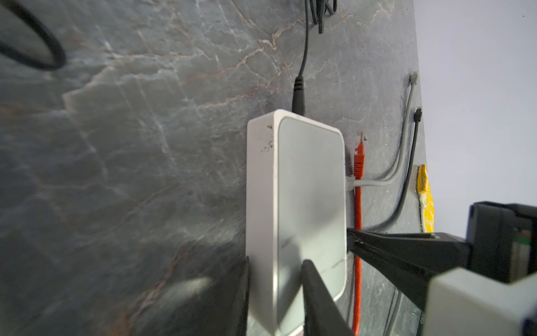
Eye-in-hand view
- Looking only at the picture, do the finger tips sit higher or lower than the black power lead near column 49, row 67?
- In the picture, the finger tips appear lower than the black power lead near column 49, row 67.
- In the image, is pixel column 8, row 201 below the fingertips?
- No.
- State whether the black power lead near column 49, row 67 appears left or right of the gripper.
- My answer: left.
